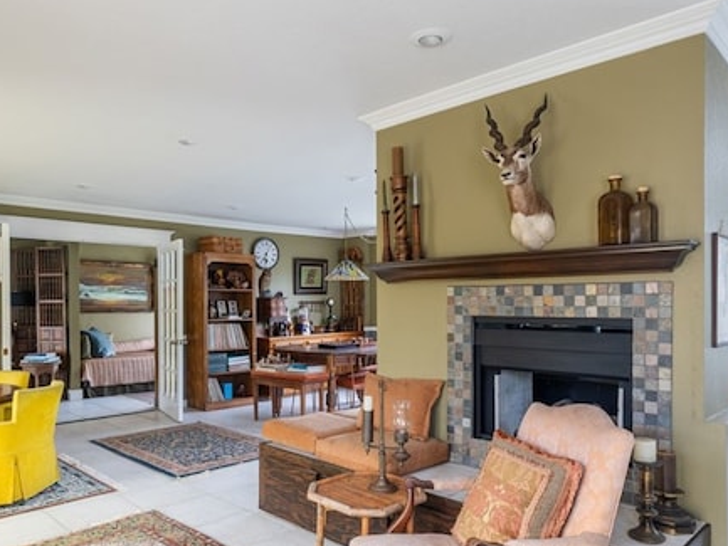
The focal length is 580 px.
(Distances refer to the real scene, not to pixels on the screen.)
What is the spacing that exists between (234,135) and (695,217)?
288cm

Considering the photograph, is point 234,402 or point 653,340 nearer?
point 653,340

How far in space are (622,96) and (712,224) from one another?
700mm

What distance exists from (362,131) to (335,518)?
2535 millimetres

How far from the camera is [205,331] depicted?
709 centimetres

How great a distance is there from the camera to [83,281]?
860 cm

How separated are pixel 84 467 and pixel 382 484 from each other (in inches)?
121

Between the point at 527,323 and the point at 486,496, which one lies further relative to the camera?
the point at 527,323

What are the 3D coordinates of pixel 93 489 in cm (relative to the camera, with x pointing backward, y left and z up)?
(-402, 197, -157)

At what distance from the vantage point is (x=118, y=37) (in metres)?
2.55

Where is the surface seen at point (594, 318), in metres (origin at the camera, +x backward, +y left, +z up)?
(-2.77, -1.09, -0.22)

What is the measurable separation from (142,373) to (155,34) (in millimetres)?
6949

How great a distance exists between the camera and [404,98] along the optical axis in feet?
11.3

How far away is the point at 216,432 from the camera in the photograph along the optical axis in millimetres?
5748

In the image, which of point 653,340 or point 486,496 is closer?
point 486,496

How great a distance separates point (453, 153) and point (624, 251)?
1201 mm

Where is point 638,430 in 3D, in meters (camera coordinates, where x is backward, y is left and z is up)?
(-2.60, -1.22, -0.71)

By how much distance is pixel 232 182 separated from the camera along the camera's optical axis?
559 cm

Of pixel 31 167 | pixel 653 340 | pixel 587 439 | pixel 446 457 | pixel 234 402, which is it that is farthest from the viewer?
pixel 234 402

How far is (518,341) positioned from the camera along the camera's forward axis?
10.0 ft

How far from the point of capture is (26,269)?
8125 millimetres

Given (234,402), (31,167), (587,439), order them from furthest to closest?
(234,402)
(31,167)
(587,439)

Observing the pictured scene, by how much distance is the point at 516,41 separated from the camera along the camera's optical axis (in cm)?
273
